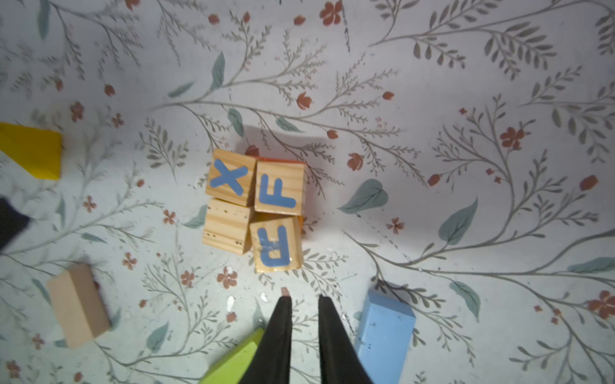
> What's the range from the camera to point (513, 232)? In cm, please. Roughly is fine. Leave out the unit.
14
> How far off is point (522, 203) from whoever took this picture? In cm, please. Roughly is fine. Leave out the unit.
13
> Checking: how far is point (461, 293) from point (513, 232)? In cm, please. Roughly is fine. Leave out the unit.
5
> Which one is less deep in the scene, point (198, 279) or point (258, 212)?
point (258, 212)
